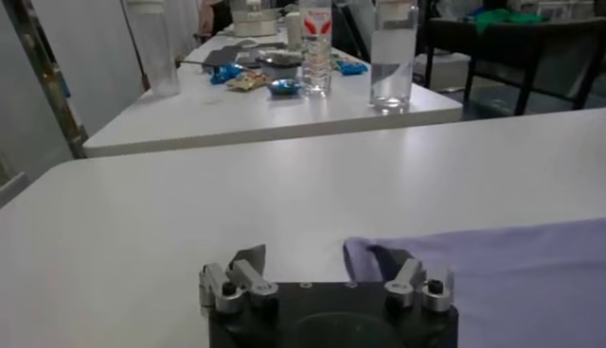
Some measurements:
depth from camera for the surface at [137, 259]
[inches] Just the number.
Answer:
9
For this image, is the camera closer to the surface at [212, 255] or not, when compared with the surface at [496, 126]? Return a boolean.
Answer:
True
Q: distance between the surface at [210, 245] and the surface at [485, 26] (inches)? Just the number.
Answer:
100
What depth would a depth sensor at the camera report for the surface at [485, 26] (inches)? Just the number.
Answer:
84
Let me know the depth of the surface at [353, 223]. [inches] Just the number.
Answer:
10
